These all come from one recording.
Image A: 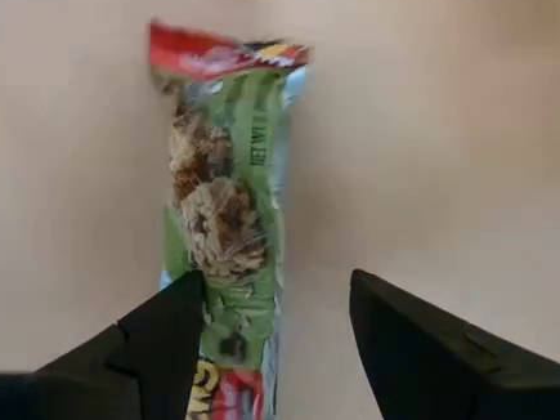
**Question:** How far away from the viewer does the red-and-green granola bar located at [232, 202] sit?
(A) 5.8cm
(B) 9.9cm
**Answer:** (B) 9.9cm

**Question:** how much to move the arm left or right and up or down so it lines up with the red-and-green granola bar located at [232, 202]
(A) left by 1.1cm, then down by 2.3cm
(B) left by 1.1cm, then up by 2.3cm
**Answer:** (B) left by 1.1cm, then up by 2.3cm

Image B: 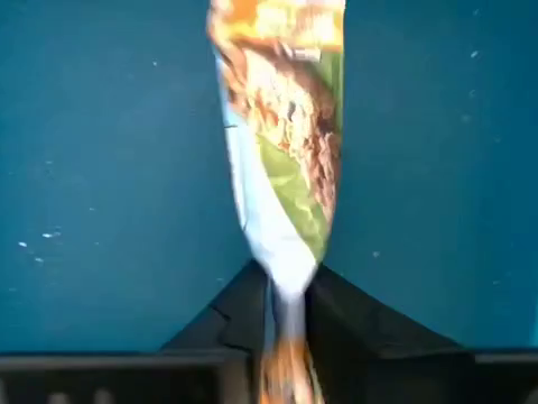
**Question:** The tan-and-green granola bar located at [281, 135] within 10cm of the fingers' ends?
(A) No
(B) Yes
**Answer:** (B) Yes

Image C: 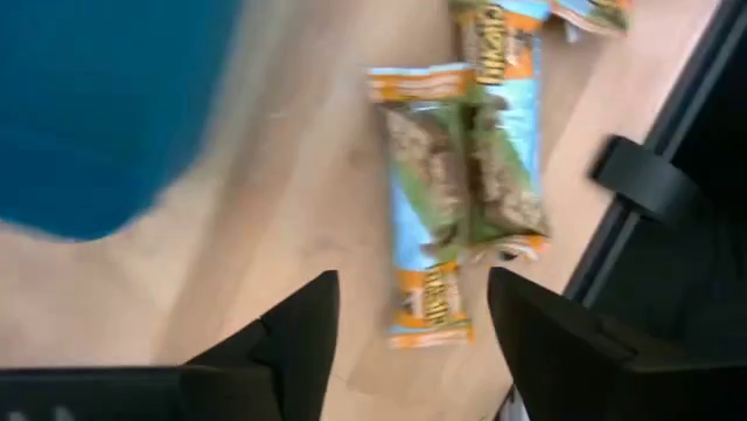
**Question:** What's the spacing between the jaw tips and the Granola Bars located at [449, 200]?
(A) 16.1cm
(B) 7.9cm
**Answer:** (B) 7.9cm

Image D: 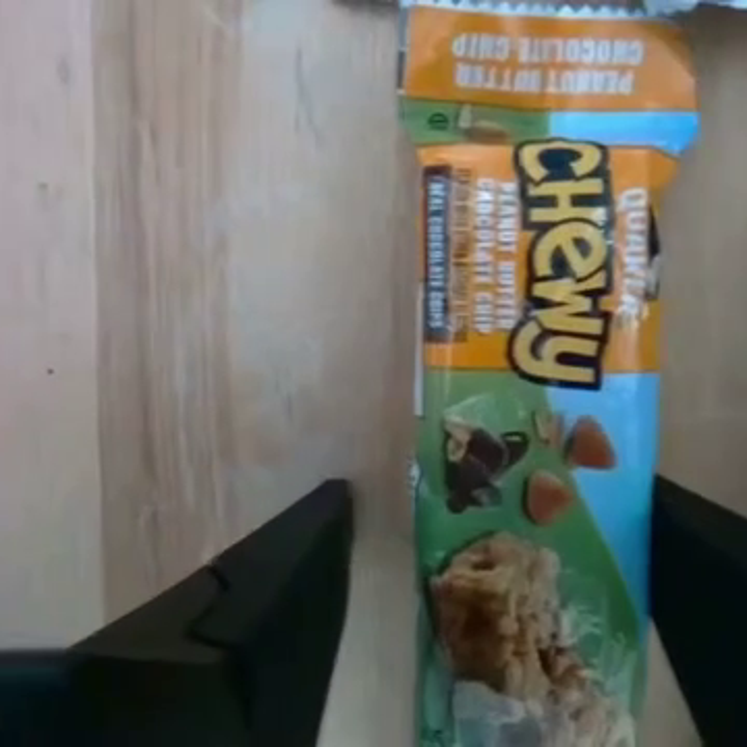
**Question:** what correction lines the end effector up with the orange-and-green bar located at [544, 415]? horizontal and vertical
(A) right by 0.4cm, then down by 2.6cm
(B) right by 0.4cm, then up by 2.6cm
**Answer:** (B) right by 0.4cm, then up by 2.6cm

